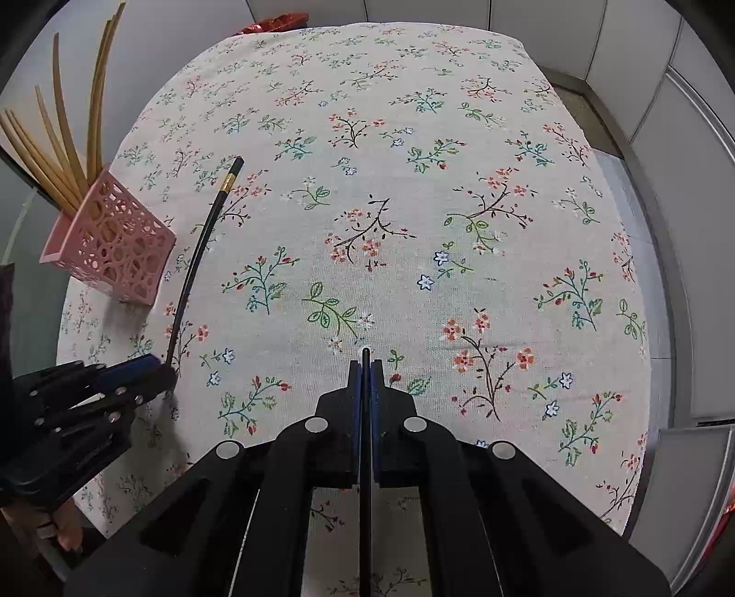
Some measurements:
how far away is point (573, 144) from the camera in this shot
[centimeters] It's roughly 17.6 centimeters from the lens.
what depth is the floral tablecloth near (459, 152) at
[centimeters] Approximately 18.6 centimeters.
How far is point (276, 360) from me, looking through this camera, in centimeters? Approximately 15.4 centimeters.
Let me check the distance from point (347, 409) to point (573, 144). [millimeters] They're about 274 millimeters apart.
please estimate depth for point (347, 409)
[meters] 0.089 meters or so.
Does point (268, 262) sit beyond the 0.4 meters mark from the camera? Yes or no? no
